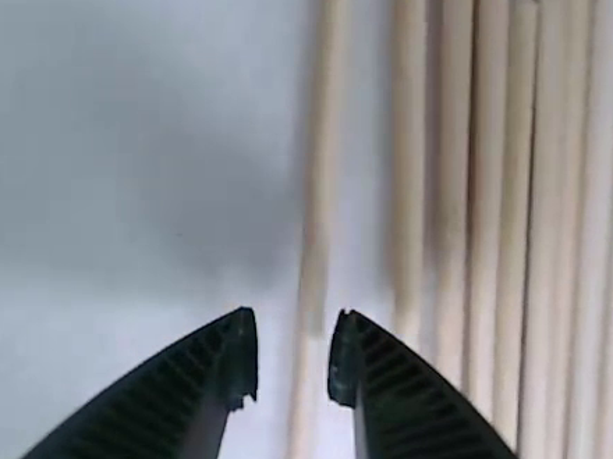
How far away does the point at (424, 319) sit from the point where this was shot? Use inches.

6.3 in

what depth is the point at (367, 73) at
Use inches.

5.5 in

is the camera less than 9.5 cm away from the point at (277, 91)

no

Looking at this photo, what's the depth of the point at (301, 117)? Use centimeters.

14.0 cm

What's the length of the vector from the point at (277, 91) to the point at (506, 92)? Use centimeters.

5.4 cm

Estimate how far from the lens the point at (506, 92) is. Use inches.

5.8 in

